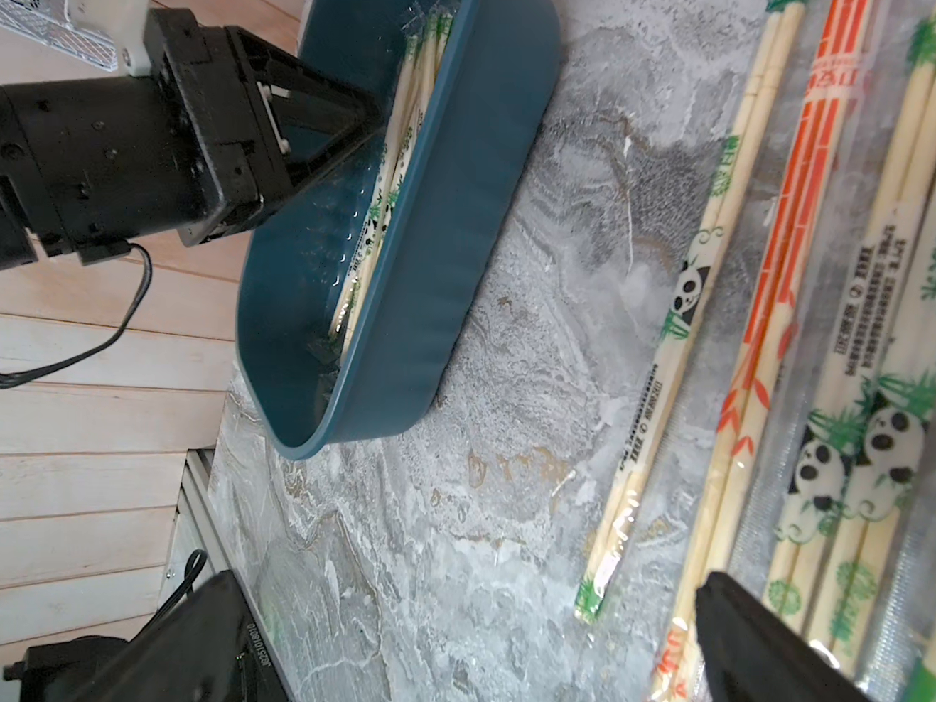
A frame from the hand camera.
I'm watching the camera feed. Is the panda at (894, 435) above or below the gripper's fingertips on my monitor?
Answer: Above
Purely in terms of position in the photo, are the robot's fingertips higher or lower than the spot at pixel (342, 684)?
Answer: Higher
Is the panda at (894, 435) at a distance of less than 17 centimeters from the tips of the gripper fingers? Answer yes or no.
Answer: Yes
